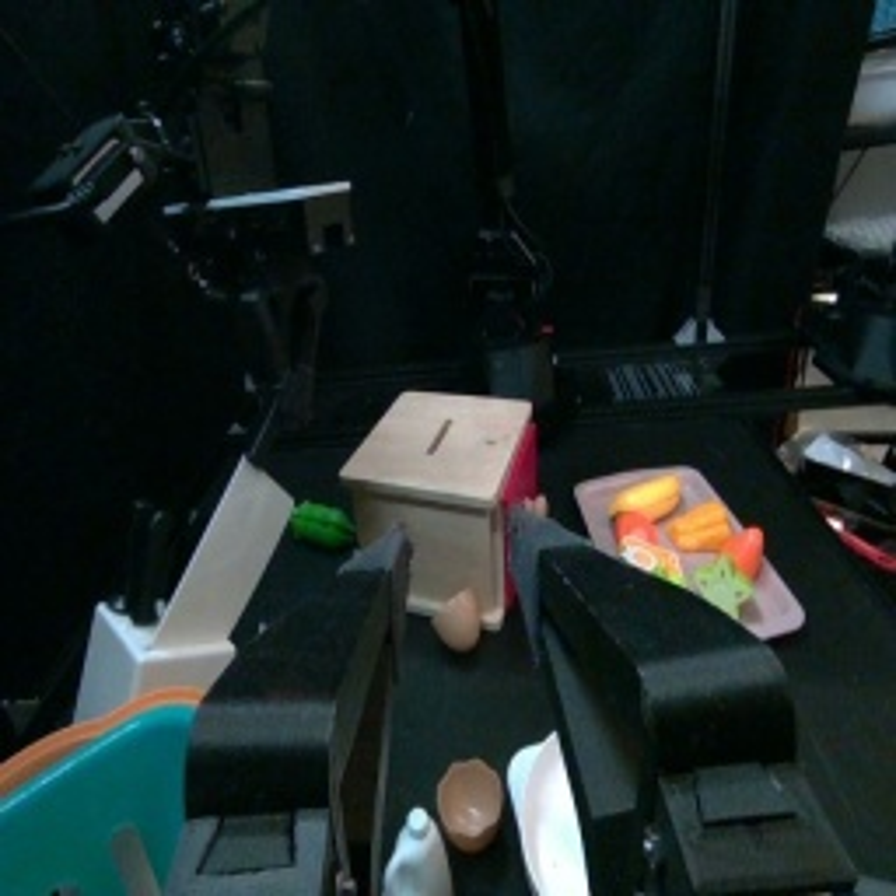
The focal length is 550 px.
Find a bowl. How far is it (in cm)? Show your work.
Pixel: (470, 792)
Edge pixels: (439, 806), (502, 806)
Apparent size = 502 − 439 = 63 px
Actual size ≈ 4.2 cm
Depth = focal length × actual size / apparent size = 550 × 4.2 / 63 = 36.7 cm
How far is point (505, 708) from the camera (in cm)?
44.1
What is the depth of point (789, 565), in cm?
52.4
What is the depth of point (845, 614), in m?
0.474
